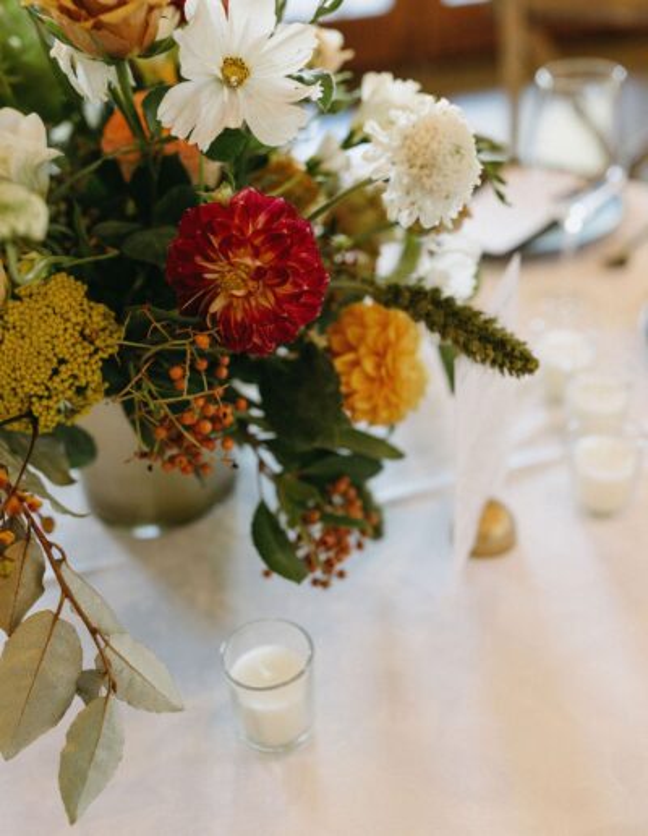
In this picture, how far from the camera is the glass votive holder at 271,682? A rough figure will do. Answer: 32 inches.
In this picture, how far from the camera is the red dahlia flower at 248,271? A rough figure will do. Answer: 28 inches.
In this picture, how far from the camera is the green foliage at 462,328? A rough figure will do. Answer: 31 inches.
In this picture, how far from the camera is the blurred glassware at 575,115? A rough figure will do. Answer: 47 inches.
